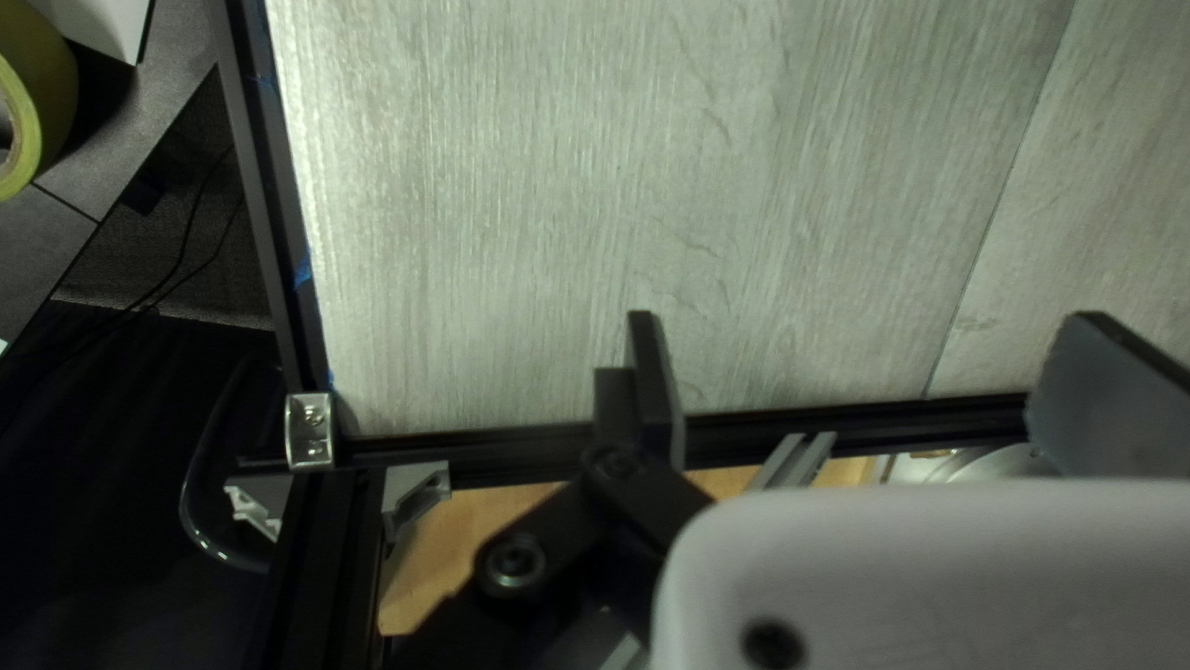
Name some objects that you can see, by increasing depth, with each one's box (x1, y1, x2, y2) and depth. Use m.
1. silver metal corner bracket: [223, 474, 293, 543], 0.292 m
2. silver metal corner bracket: [381, 461, 452, 547], 0.297 m
3. silver metal corner bracket: [284, 393, 335, 472], 0.304 m

